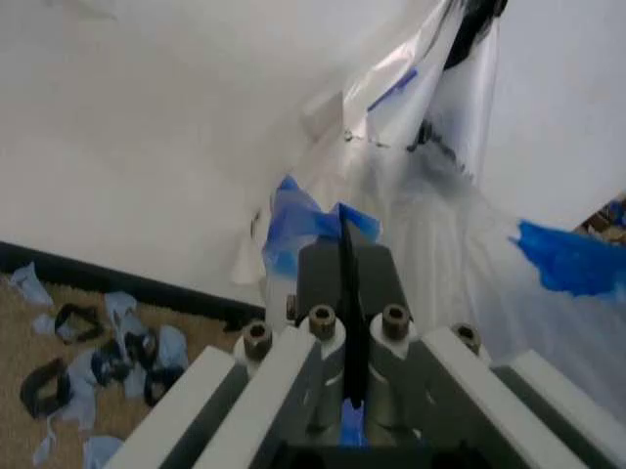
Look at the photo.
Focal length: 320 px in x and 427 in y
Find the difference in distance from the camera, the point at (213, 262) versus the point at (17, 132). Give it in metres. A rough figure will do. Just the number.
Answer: 0.19
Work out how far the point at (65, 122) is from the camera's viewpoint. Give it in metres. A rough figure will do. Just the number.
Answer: 0.37
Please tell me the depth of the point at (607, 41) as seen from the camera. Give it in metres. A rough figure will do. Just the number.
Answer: 0.40
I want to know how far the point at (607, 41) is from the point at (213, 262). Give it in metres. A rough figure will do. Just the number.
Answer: 0.61
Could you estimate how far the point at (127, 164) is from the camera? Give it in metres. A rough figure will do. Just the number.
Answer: 0.41
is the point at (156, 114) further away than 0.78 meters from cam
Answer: No
